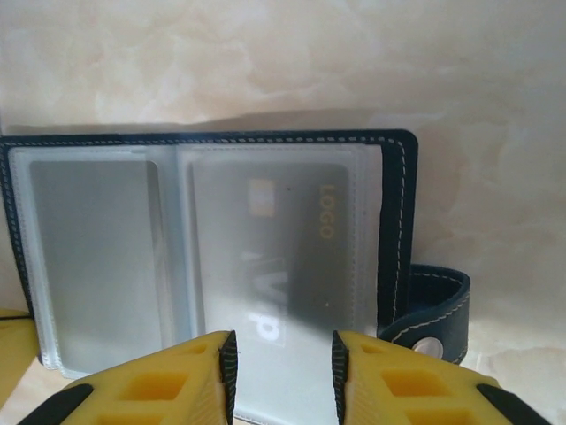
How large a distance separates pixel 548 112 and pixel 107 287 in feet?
0.495

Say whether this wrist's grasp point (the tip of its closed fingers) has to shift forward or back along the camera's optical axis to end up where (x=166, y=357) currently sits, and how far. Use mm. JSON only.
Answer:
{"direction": "back", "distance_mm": 19}

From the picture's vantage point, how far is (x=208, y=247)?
11.2 centimetres

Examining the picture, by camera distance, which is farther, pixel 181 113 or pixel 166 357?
pixel 181 113

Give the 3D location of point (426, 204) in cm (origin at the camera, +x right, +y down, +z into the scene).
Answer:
(4.3, -0.3, 10.5)

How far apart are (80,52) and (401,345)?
0.143 meters

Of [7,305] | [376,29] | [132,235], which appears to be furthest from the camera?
[7,305]

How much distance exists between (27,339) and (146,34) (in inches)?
5.17

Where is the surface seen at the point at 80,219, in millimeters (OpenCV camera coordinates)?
(-73, 1, 125)

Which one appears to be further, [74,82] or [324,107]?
[74,82]

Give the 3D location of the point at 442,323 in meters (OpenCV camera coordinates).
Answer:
(0.040, 0.027, 0.086)

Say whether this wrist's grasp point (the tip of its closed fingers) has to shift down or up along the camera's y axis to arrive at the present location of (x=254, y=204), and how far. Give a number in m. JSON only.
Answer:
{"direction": "up", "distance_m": 0.039}

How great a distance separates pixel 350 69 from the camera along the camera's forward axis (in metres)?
0.103

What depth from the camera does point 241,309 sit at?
11.4 cm

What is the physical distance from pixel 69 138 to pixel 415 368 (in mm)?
136

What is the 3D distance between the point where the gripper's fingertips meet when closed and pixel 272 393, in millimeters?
39

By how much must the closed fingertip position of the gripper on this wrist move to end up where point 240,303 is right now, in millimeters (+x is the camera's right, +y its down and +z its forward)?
(-14, -7, 20)

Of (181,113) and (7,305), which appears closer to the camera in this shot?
(181,113)

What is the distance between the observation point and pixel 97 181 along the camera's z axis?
0.120 m

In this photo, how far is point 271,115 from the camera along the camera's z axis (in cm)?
11.2

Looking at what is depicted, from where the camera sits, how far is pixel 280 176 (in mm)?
105

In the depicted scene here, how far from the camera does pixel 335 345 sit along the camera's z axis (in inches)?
3.58

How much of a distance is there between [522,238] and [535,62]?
0.157ft

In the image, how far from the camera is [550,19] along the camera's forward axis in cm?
8.8

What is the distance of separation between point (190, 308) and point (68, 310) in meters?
0.057

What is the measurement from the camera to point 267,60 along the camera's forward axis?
0.356ft

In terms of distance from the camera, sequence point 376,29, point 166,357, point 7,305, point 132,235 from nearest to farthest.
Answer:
point 166,357 < point 376,29 < point 132,235 < point 7,305
